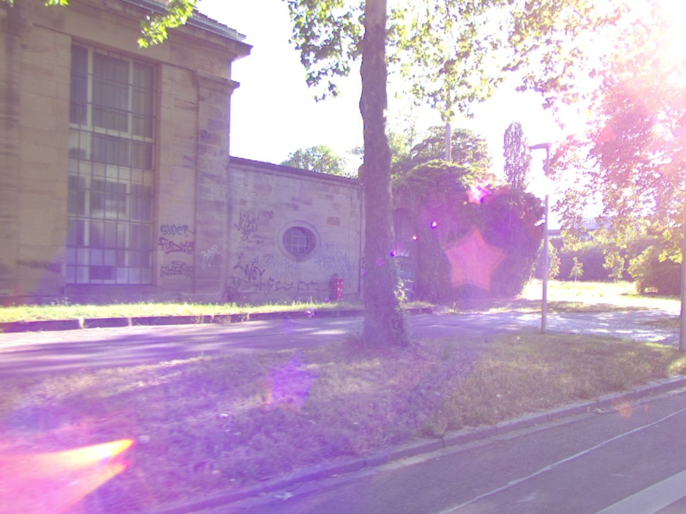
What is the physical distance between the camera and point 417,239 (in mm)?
25288

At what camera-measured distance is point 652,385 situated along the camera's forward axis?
855 centimetres

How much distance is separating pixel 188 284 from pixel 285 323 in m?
4.45

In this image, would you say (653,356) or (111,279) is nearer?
(653,356)

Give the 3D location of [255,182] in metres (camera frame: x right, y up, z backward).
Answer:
(-2.86, 2.35, -18.97)

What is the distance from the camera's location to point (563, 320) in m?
18.7

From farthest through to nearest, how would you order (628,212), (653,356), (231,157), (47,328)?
(628,212), (231,157), (47,328), (653,356)

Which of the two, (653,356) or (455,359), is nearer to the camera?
(455,359)

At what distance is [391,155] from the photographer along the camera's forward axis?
9361mm

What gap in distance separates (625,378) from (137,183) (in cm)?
1342

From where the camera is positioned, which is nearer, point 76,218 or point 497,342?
point 497,342

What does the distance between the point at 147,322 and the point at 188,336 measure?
72.3 inches

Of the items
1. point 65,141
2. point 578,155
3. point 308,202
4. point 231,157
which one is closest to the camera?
point 65,141

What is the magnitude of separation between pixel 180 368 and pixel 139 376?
1.90ft

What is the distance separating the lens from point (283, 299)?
1841 centimetres

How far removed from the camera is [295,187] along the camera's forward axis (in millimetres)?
20152

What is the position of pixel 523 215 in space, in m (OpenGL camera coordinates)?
(8.70, 1.91, -27.79)

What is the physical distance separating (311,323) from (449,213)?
12.1 m

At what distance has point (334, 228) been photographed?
21.4m

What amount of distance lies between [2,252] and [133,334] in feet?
16.5

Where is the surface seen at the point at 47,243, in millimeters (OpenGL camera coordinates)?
(-7450, 324, -14546)

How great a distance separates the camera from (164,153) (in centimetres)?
1674

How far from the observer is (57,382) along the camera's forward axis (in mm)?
6667
